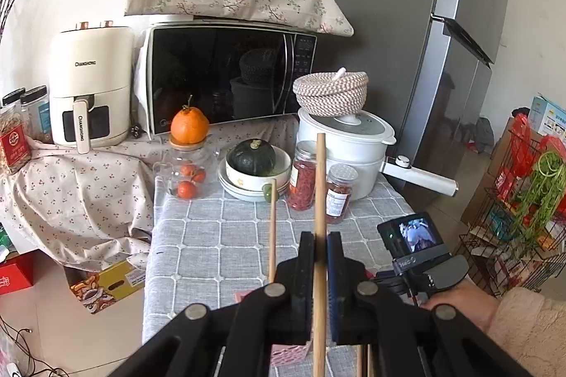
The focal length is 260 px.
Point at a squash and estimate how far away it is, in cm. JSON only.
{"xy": [253, 157], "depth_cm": 52.8}
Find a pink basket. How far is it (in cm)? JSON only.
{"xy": [283, 355], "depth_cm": 24.4}
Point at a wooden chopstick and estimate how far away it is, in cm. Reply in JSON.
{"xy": [320, 301], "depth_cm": 12.0}
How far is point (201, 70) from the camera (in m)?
0.49
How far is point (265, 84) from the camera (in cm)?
63.1
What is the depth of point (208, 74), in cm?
50.3
